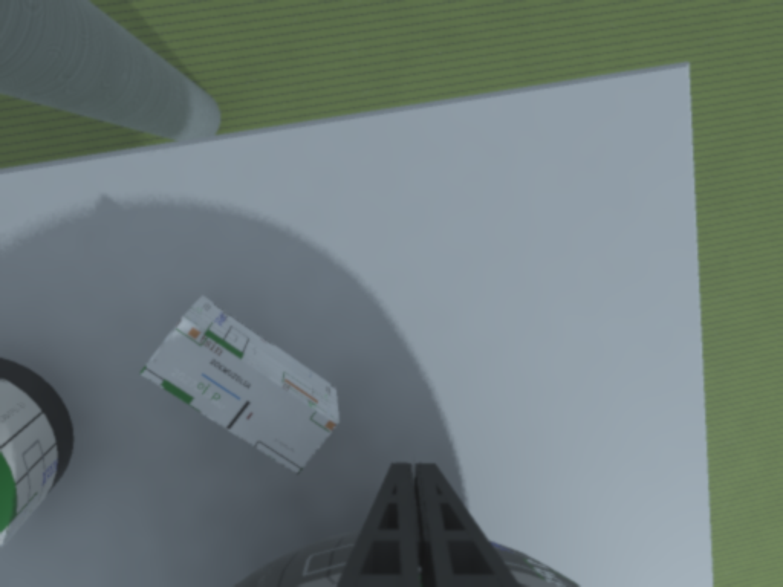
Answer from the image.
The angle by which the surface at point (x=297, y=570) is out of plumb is 12°.
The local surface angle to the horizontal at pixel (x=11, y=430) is 90°.
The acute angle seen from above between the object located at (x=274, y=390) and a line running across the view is 38°.
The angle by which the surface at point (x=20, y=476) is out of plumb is 0°.
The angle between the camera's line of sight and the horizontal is 77°.
